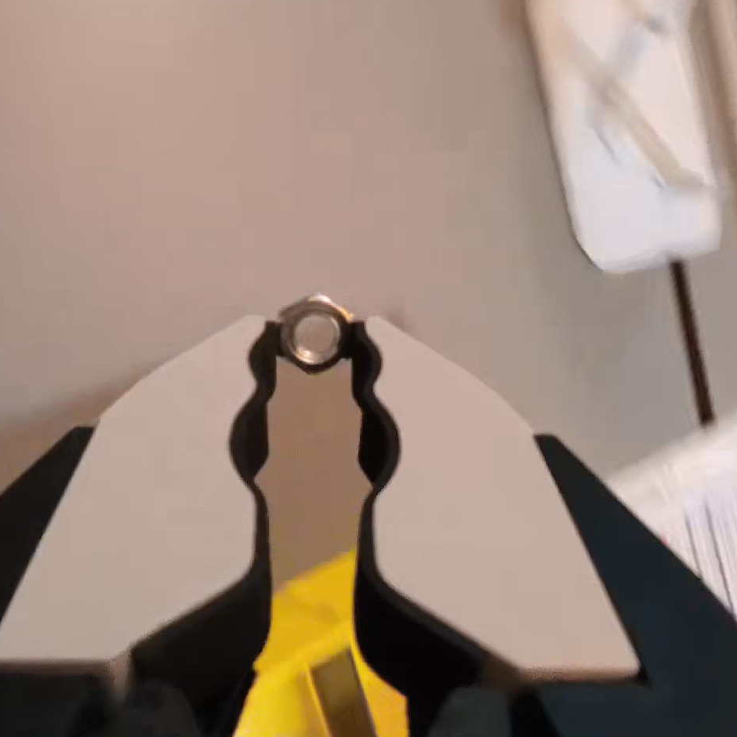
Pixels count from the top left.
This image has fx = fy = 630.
From the camera, how far is the surface at (714,286) in meters? Round it. Leave out the unit.
Answer: 0.58
Which lies at the greater depth: the surface at (598,642) or the surface at (623,384)?
Answer: surface at (623,384)
How far is the surface at (247,453) from the surface at (640,230) in meters? Round it. Leave out the unit.
Answer: 0.51
is the camera less than 1 m away from the surface at (640,230)
Write 1 for yes and 0 for no.
Answer: 1
am i right that the surface at (247,453) is further from camera than the surface at (543,343)
Write 1 for yes and 0 for no.
Answer: 0
The surface at (335,273) is how far from the camera in meters? Round it. Leave out the unit.
Answer: 0.39
Using depth, how far is the surface at (623,384) from the surface at (714,286) in meters? Round it. Leave out the unit.
Answer: 0.14
